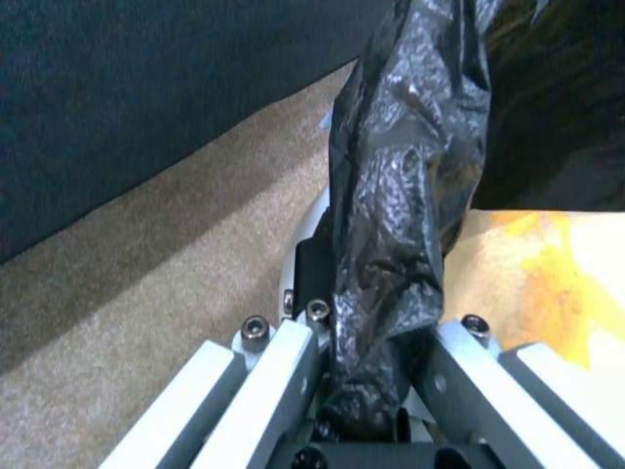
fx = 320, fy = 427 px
farther from lens, the spot at (144, 268) or the spot at (559, 376) - the spot at (144, 268)
the spot at (546, 436) depth from viewpoint - 6.0 centimeters
the spot at (44, 311) camera range - 36.0 centimeters
point-to-point distance the spot at (44, 311)–the spot at (484, 412) - 45.1 centimeters
the spot at (149, 223) depth from viewpoint - 42.3 centimeters
the spot at (42, 356) z distance from camera - 34.8 centimeters
estimated depth of the spot at (484, 412) - 6.9 centimeters
